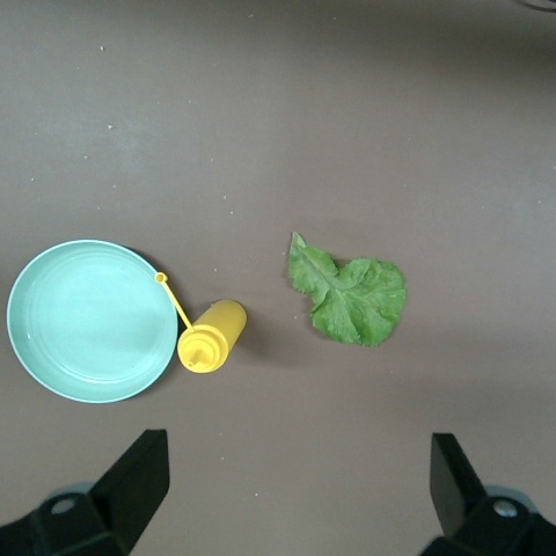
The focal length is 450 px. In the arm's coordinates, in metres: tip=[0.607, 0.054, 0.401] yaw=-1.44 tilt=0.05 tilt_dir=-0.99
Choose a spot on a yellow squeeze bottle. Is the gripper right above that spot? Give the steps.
Yellow squeeze bottle: pixel (207, 341)
Going straight down, the gripper lands at: (307, 297)
Error right in the image ≈ -0.090 m
Error up in the image ≈ -0.017 m
Image right, in the arm's axes = (cos(yaw), sin(yaw)) = (cos(-1.44), sin(-1.44)) = (0.130, -0.991)
Image up, in the arm's axes = (-sin(yaw), cos(yaw)) = (0.991, 0.130)
Move = error right · image right + error up · image up = -0.090 · (0.130, -0.991) + (-0.017) · (0.991, 0.130) = (-0.029, 0.087) m
Goal = tip + move = (0.607, 0.054) + (-0.029, 0.087) = (0.578, 0.141) m
Distance to move = √((-0.029)² + 0.087²) = 0.092 m
Lined up (within 0.02 m)? 0.092 ≥ 0.02, so no
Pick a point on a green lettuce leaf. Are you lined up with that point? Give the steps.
Green lettuce leaf: pixel (359, 298)
Going straight down, the gripper lands at: (307, 297)
Error right in the image ≈ 0.065 m
Error up in the image ≈ -0.002 m
Image right, in the arm's axes = (cos(yaw), sin(yaw)) = (cos(-1.44), sin(-1.44)) = (0.130, -0.991)
Image up, in the arm's axes = (-sin(yaw), cos(yaw)) = (0.991, 0.130)
Move = error right · image right + error up · image up = 0.065 · (0.130, -0.991) + (-0.002) · (0.991, 0.130) = (0.006, -0.065) m
Goal = tip + move = (0.607, 0.054) + (0.006, -0.065) = (0.613, -0.011) m
Distance to move = √(0.006² + (-0.065)²) = 0.065 m
Lined up (within 0.02 m)? 0.065 ≥ 0.02, so no
